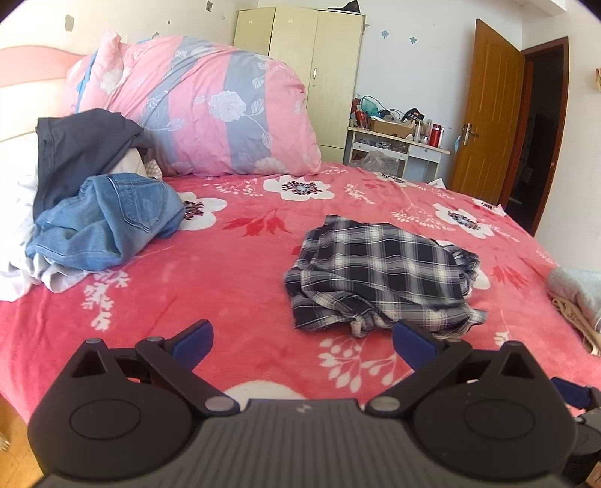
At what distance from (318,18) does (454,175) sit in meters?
1.723

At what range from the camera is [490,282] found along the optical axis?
0.501 meters

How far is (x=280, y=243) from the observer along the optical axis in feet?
1.750

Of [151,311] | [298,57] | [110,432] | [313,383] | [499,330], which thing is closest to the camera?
[110,432]

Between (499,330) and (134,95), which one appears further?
(134,95)

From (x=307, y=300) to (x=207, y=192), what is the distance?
51.8 centimetres

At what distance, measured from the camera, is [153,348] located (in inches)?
3.28

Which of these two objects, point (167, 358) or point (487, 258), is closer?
point (167, 358)

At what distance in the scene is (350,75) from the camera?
1844mm

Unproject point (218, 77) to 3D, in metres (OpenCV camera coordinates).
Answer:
(-0.271, -0.577, 0.731)

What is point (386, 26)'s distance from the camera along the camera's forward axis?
6.031 ft

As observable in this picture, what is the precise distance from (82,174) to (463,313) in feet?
2.192

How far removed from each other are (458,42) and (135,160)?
2857mm

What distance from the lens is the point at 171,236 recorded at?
503 millimetres

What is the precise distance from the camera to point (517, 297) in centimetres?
46.0

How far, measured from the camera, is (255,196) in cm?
74.4

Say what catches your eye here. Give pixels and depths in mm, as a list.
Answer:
- crumpled black-and-white plaid shirt (379, 274): 400 mm
- dark garment (79, 150): 384 mm
- big pink quilt (210, 105): 736 mm
- red floral bedspread (233, 263): 447 mm

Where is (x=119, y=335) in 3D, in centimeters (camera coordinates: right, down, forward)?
(-21.2, 9.0, 26.5)
